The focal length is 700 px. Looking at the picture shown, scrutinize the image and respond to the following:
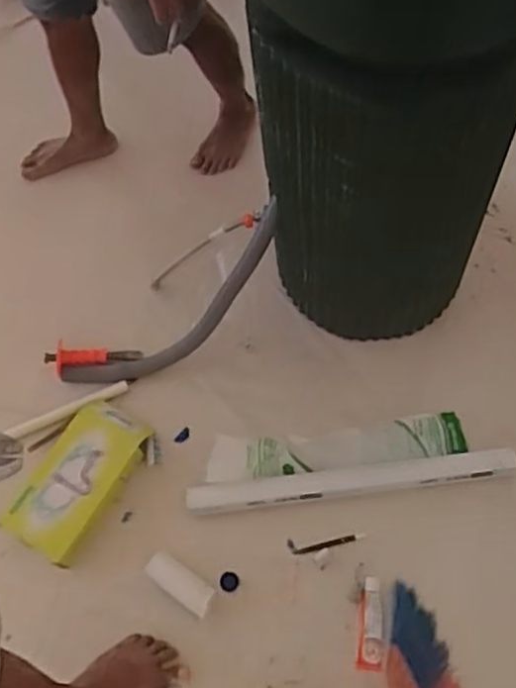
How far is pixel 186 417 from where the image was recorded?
1359mm

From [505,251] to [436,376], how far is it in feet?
1.122

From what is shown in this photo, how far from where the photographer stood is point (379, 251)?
3.732 ft

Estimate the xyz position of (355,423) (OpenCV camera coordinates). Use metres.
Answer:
(0.188, 0.150, 1.366)

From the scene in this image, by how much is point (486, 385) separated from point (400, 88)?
0.770m

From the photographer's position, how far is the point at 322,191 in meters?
1.020

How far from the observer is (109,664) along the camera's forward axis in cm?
120.0

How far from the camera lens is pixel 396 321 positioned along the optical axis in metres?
1.373

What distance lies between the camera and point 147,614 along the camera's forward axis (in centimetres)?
124.8

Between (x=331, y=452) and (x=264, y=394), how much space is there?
0.555 ft

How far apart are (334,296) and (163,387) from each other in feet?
1.226

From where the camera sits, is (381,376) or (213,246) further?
(213,246)

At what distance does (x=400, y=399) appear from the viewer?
138.1cm

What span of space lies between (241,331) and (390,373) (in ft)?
1.029

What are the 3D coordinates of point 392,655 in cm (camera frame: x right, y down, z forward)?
(18.3, 41.4, 98.8)

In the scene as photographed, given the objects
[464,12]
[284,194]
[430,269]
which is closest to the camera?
[464,12]

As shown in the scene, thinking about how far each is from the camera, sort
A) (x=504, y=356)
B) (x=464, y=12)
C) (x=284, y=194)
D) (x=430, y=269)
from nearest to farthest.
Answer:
(x=464, y=12) → (x=284, y=194) → (x=430, y=269) → (x=504, y=356)

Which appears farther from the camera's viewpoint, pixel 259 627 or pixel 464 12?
pixel 259 627

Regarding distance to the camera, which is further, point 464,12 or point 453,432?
point 453,432

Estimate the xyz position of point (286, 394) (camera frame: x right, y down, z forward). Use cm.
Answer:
(5.8, 9.6, 139.1)

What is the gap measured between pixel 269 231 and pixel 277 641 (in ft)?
2.264

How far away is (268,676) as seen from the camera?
121.0 centimetres

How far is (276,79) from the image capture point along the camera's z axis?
84.6cm
